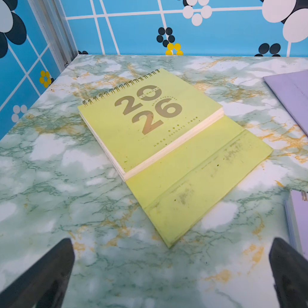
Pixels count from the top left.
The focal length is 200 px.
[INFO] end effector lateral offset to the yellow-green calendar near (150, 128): left 0.02 m
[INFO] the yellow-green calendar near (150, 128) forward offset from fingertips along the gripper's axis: 0.17 m
